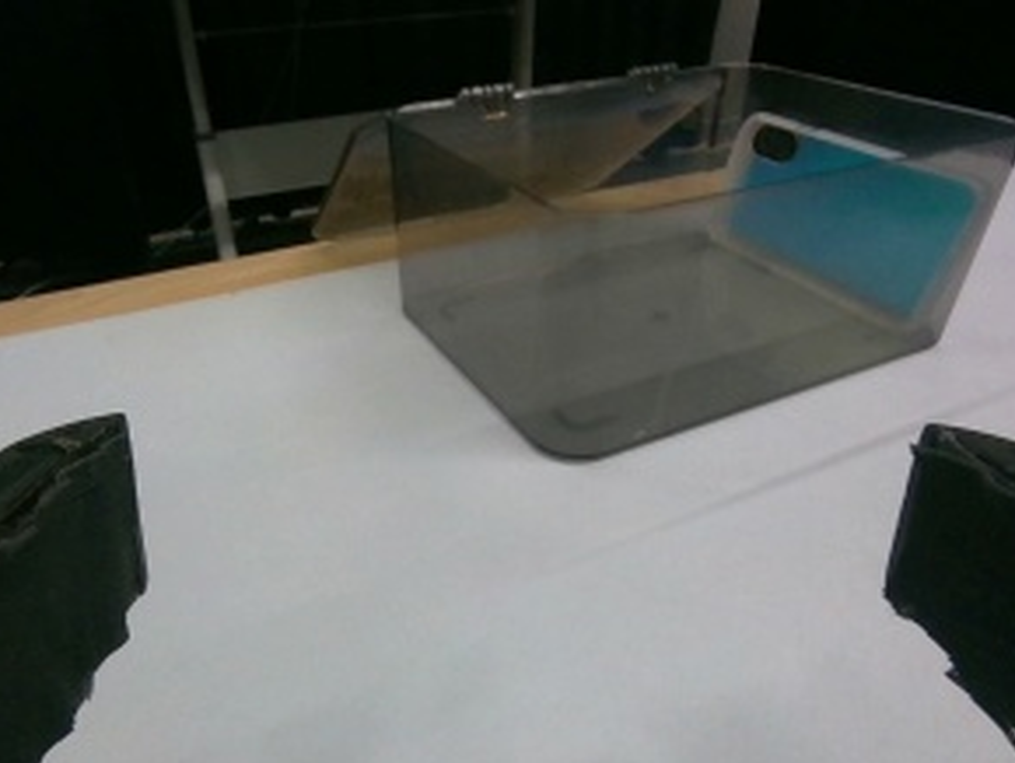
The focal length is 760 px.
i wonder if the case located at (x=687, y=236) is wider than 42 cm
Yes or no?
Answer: No
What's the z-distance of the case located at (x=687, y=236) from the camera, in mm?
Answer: It's about 254 mm away.
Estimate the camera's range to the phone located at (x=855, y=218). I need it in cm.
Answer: It's roughly 28.6 cm from the lens.
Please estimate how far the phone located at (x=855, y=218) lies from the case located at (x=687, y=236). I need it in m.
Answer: About 0.083 m.
